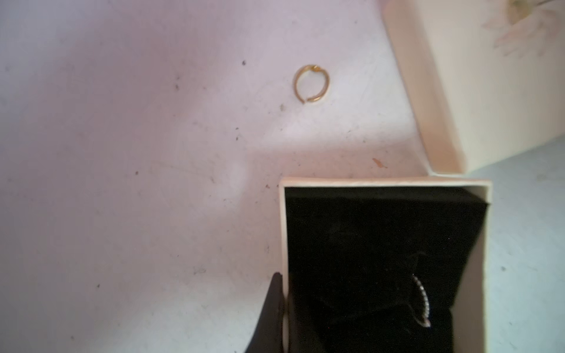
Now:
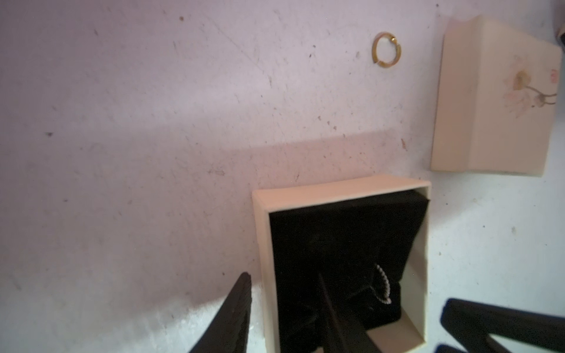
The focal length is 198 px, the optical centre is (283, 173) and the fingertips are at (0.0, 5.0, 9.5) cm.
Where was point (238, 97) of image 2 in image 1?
[193, 206]
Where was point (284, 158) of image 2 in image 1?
[249, 238]
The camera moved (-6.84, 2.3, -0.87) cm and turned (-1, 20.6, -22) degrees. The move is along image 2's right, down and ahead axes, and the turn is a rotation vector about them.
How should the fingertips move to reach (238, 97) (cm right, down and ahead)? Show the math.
In image 1: (193, 206)
Lens distortion: small
With the camera's turn undone = (193, 206) rotated by (1, -20.6, 22) degrees = (79, 149)
Parallax in x = 79 - 238 = -159 px
Pixels from centre = 79 - 283 = -204 px
Depth = (focal length × move right - pixels from centre × move ahead) / parallax = (198 × (-6.84) - (-204) × (-0.87)) / (-159) = (-1354.32 - 177.48) / (-159) = -1531.8 / (-159) = 9.6 cm
Right of the camera ≈ -2.2 cm
Down from the camera ≈ -3.5 cm
From the fingertips = (right, down, depth) - fingertips = (-2.2, -3.5, 9.6) - (0.0, 5.0, 9.5) = (-2.2, -8.5, 0.1) cm
Between the fingers? no
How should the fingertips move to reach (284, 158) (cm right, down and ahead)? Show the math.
In image 1: (249, 238)
Lens distortion: small
With the camera's turn undone = (249, 238) rotated by (1, -20.6, 22) degrees = (143, 209)
Parallax in x = 143 - 284 = -141 px
Pixels from centre = 143 - 283 = -140 px
Depth = (focal length × move right - pixels from centre × move ahead) / parallax = (198 × (-6.84) - (-140) × (-0.87)) / (-141) = (-1354.32 - 121.8) / (-141) = -1476.12 / (-141) = 10.5 cm
Right of the camera = (x - centre x) × depth / focal length = (284 - 283) × 10.5 / 198 = 0.1 cm
Down from the camera = (y - centre y) × depth / focal length = (158 - 173) × 10.5 / 198 = -0.8 cm
From the fingertips = (right, down, depth) - fingertips = (0.1, -0.8, 10.5) - (0.0, 5.0, 9.5) = (0.1, -5.8, 1.0) cm
Between the fingers? no
